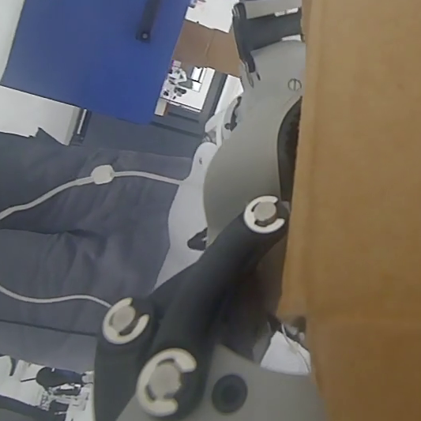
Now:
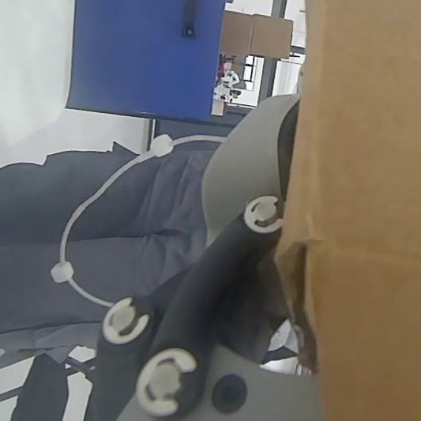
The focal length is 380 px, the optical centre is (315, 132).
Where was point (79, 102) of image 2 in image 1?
[13, 81]
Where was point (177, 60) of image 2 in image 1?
[126, 60]
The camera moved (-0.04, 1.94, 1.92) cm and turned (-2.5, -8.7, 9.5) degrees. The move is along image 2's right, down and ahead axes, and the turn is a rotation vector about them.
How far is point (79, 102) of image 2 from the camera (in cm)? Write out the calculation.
In image 1: (13, 81)
Lens distortion: too large to triangulate
Depth ~ 55.5 cm
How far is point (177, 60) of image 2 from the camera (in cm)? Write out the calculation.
In image 1: (126, 60)
Lens distortion: small
Without the rotation = (126, 60) rotated by (2.5, 8.7, -9.5) degrees = (182, 74)
Shift in y = 74 - 60 = 14 px
Pixels from centre = 74 - 132 = -58 px
Depth = (focal length * move down - pixels from centre * move ahead) / shift = (380 * 1.94 - (-58) * 1.92) / 14 = (737.2 - (-111.36)) / 14 = 848.56 / 14 = 60.6 cm
